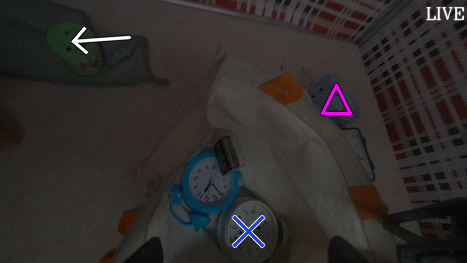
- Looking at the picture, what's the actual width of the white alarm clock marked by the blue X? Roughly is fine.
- Approximately 119 millimeters
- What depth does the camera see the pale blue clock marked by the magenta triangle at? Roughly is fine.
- Approximately 456 millimeters
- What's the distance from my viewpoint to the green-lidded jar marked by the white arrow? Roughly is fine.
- Approximately 318 millimeters
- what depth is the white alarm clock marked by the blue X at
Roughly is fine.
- Approximately 335 millimeters
